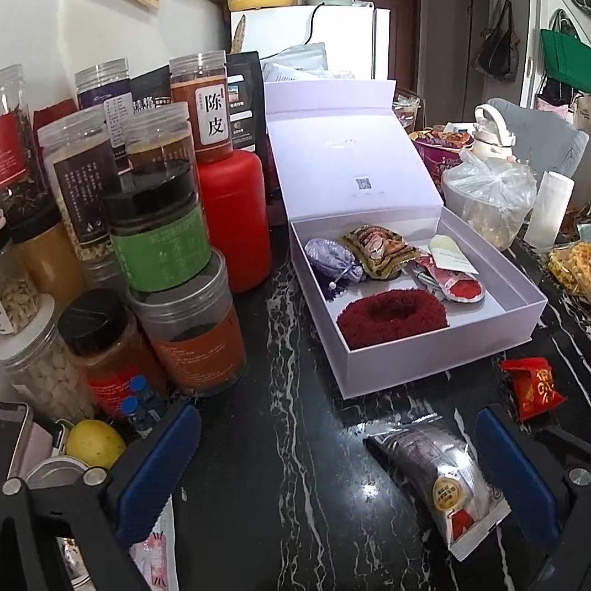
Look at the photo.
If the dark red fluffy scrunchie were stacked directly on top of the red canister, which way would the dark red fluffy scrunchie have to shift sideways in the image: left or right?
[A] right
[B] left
B
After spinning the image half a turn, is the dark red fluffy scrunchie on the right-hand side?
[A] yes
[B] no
B
